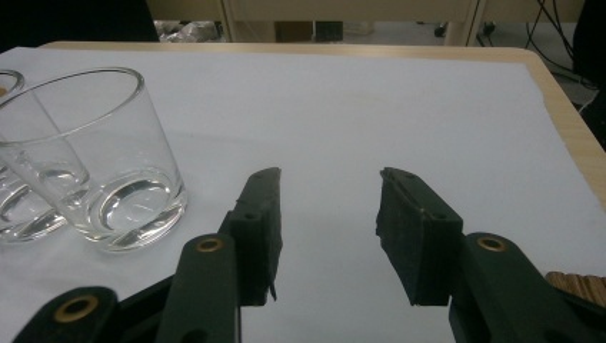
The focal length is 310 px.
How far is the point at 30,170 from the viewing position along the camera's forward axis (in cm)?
13.4

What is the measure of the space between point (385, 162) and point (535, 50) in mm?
2113

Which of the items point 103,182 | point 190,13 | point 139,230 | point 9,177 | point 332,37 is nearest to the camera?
point 103,182

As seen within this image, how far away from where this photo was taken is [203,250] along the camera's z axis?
68 millimetres

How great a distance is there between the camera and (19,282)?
175 mm

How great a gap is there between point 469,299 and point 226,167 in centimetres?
19.3

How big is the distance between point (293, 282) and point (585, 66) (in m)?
1.509

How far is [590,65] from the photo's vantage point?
1.122m

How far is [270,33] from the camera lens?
2126 millimetres

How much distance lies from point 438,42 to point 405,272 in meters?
2.352

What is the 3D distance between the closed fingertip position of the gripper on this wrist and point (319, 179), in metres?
0.104

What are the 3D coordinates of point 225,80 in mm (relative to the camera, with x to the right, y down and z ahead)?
(-85, -100, 340)

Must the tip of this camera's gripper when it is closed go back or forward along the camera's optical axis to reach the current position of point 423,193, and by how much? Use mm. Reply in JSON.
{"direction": "back", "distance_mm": 30}

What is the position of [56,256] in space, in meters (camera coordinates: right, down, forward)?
(-0.148, 0.051, 0.185)

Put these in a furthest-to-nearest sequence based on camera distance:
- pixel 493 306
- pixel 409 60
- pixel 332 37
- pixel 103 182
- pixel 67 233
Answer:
pixel 332 37 → pixel 409 60 → pixel 67 233 → pixel 103 182 → pixel 493 306

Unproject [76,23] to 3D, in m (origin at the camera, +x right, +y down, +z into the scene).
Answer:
(-0.870, -0.572, 1.185)

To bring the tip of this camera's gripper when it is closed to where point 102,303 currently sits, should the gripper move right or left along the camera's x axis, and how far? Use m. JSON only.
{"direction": "left", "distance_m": 0.045}

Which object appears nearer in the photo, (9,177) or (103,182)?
(103,182)

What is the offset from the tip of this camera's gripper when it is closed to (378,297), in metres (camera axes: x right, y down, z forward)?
(0.028, 0.055, 0.039)

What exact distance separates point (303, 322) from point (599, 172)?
239 mm

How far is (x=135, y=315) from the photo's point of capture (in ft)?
0.206

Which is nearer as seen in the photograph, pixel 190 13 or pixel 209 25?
pixel 190 13

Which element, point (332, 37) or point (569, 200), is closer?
point (569, 200)

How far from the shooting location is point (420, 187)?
0.279 ft

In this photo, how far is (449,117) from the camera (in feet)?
0.845

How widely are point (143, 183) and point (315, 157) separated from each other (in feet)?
0.386

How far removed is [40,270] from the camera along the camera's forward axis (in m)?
0.179
